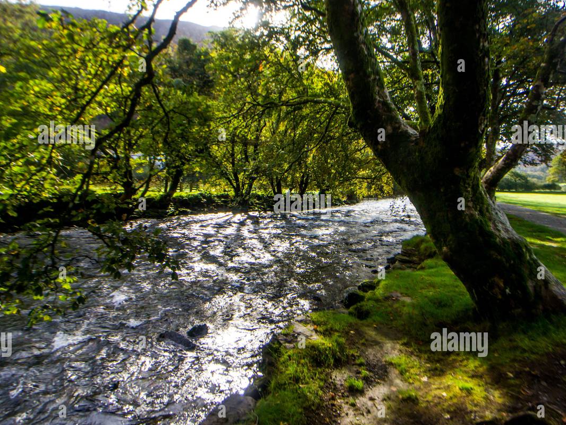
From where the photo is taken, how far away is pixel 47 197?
15.0 ft

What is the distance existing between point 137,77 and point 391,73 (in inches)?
359

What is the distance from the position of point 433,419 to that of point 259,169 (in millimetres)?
8430

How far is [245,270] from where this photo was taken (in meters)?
11.6

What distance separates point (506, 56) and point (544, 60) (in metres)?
4.73

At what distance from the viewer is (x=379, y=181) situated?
555 inches

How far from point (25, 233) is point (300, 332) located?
4746mm

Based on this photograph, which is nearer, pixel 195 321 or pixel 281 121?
pixel 195 321

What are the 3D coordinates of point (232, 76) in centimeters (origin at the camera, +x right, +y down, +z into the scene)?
(-174, -476, 1048)

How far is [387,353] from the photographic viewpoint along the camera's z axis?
4994mm

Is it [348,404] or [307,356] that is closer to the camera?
[348,404]

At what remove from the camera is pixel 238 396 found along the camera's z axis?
4482mm

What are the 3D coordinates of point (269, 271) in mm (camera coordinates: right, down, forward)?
(-522, 2432, 11415)

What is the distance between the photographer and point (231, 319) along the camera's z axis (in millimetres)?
7370

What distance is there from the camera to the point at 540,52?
32.0 ft

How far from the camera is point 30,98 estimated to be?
10400 mm

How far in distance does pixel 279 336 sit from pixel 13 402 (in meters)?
4.49

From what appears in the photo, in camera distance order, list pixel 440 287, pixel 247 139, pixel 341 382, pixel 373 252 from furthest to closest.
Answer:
pixel 373 252 → pixel 247 139 → pixel 440 287 → pixel 341 382

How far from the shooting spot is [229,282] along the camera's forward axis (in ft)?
33.5

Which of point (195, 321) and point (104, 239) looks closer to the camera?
point (104, 239)

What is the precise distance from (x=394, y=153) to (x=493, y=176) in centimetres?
454

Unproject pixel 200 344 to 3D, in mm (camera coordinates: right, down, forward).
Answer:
(-1834, 2970, 6297)

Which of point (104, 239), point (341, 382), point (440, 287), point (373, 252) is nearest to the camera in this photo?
point (104, 239)
